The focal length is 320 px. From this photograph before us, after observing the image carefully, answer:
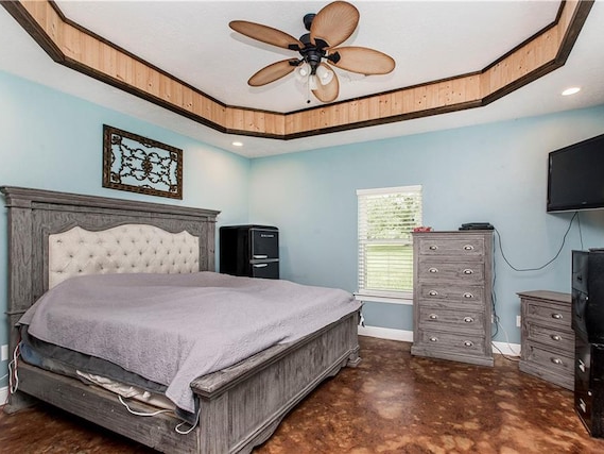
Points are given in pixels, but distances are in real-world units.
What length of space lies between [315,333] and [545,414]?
1.70 m

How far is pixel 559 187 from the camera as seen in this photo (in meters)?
3.04

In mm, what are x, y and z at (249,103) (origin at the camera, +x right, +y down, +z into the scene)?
(-615, -1454, 3823)

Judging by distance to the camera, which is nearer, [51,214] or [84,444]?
[84,444]

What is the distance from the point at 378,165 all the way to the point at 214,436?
3.51 m

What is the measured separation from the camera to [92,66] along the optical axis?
8.03 ft

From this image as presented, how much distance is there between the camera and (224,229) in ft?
14.4

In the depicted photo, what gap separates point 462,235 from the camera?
333 centimetres

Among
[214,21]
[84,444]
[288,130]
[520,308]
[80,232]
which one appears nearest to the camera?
[84,444]

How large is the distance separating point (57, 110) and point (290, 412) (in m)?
3.08

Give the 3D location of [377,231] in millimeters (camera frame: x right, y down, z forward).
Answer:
(981, 56, 4231)

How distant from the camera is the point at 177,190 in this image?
3822mm

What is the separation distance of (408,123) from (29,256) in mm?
3708

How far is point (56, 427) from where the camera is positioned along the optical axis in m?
2.11

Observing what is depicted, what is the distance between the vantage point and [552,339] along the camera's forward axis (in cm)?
283

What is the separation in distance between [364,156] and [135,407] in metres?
3.62

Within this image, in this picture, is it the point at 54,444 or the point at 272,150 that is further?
the point at 272,150

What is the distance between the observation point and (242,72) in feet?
10.1

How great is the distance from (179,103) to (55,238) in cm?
165

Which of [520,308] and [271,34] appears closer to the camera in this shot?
[271,34]

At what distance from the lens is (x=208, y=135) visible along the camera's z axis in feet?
13.1

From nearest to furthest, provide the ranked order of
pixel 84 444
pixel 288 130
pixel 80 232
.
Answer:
pixel 84 444 < pixel 80 232 < pixel 288 130

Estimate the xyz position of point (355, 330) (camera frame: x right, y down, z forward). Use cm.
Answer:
(53, 102, 322)
